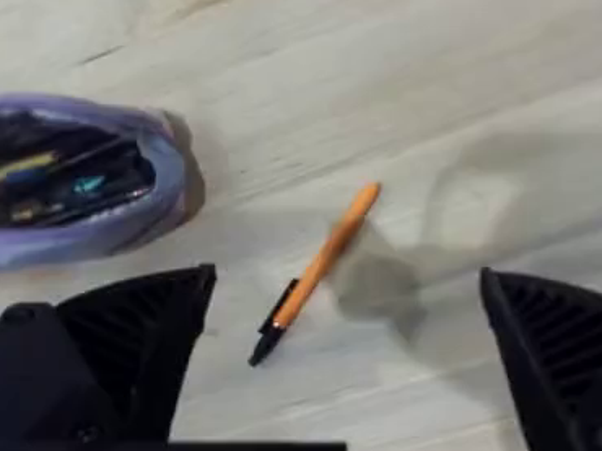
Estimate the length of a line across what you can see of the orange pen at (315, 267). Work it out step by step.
Physical size ≈ 14.9 cm
Edge pixels: (249, 361), (376, 182)
Size in the image = √((376 - 249)² + (361 - 182)²) = 219 px
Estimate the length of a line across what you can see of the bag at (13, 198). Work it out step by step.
Physical size ≈ 10.2 cm
Edge pixels: (13, 95), (13, 267)
Size in the image = 267 - 95 = 172 px
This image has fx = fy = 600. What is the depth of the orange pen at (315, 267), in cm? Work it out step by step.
Depth = focal length · physical size / size in the image = 600 · 14.9 / 219 = 40.8 cm
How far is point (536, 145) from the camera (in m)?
0.375
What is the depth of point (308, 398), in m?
0.405
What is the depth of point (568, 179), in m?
0.372
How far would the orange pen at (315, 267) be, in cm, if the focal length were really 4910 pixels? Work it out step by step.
Depth = focal length · physical size / size in the image = 4910 · 14.9 / 219 = 334.1 cm
